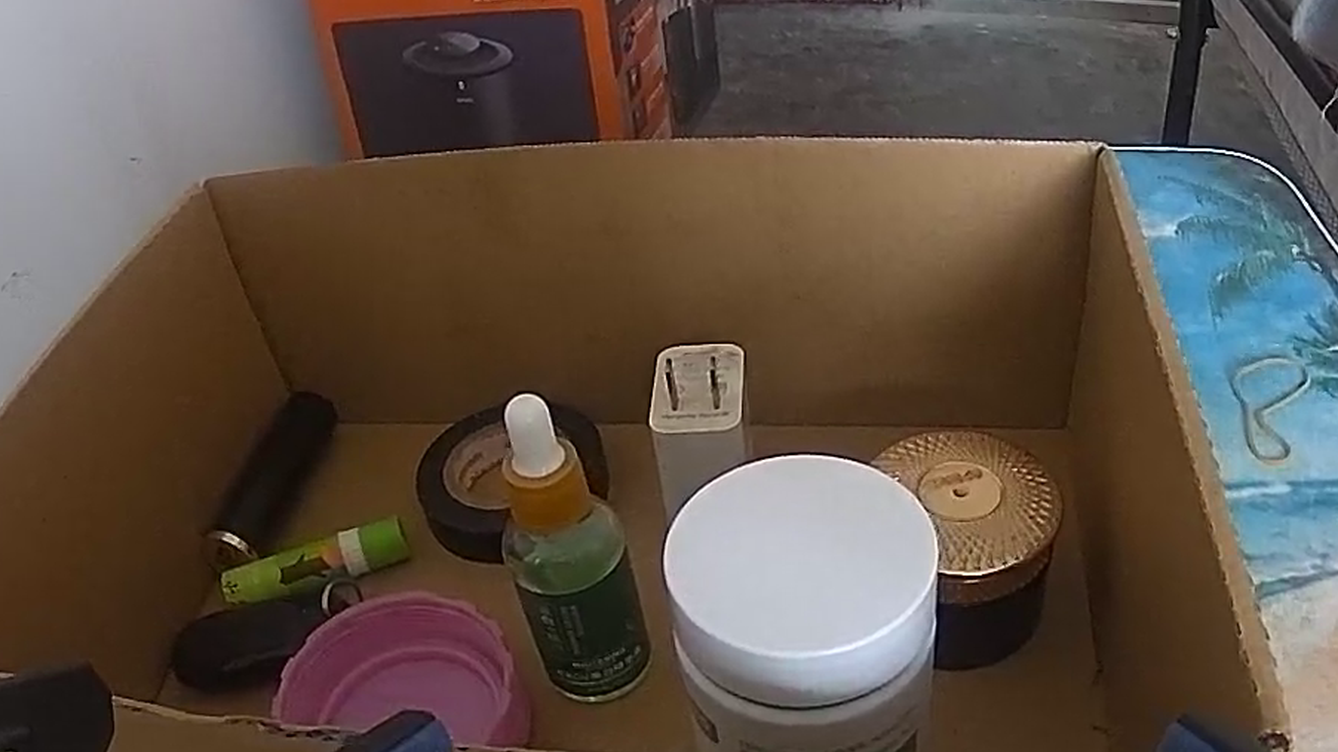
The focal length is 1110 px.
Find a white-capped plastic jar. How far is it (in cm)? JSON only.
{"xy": [803, 583], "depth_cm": 19.6}
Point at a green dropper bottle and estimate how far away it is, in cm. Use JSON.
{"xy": [573, 583], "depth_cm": 27.4}
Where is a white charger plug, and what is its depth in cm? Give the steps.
Position in the image: (699, 427)
Opposite edges: (649, 433), (747, 427)
Span in the image = √((747 - 649)² + (433 - 427)²) = 98 px
Physical span ≈ 2.9 cm
Depth = focal length · physical span / span in the image = 1110 · 2.9 / 98 = 32.8 cm
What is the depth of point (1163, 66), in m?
1.735
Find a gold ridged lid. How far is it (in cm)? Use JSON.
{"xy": [966, 509], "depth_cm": 29.5}
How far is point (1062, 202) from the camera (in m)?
0.323
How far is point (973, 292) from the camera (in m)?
0.348
